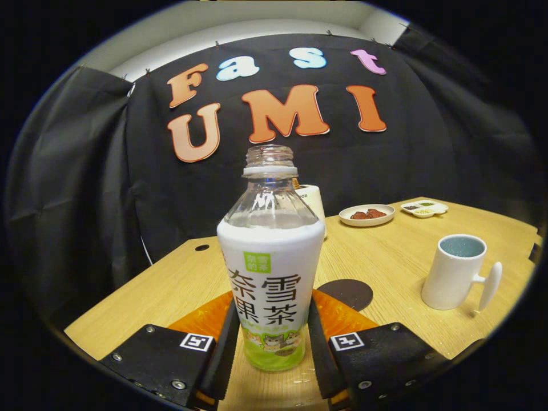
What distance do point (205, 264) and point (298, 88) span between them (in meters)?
0.855

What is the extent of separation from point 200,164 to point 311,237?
0.796m

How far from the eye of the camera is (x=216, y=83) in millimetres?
696

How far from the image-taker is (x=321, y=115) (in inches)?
26.96

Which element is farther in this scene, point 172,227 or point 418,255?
point 172,227

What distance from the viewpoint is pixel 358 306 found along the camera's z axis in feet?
0.630

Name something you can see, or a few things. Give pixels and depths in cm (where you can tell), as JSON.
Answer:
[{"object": "wooden bench", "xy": [389, 257], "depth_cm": 29.5}, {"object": "small plate", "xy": [366, 214], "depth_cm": 55.2}, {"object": "bottle", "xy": [270, 269], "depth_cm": 8.2}, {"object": "white cup", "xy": [456, 274]}, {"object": "pale cylinder", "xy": [313, 200], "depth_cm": 42.3}, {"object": "dark round coaster", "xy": [348, 292], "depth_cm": 22.8}]

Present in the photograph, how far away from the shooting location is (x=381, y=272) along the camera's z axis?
0.255 metres

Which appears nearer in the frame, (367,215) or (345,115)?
(367,215)

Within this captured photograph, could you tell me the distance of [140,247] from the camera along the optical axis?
2.421 ft

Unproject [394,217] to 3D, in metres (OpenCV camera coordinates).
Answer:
(0.383, 0.041, 0.507)

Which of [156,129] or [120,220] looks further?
[156,129]

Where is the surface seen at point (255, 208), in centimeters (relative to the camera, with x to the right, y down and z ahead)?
(-0.9, 0.1, 8.9)

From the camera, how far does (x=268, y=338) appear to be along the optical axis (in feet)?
0.312

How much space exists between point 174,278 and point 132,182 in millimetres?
721

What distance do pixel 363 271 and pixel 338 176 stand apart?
534mm

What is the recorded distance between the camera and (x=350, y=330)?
7.4 centimetres

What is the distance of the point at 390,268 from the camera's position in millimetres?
259
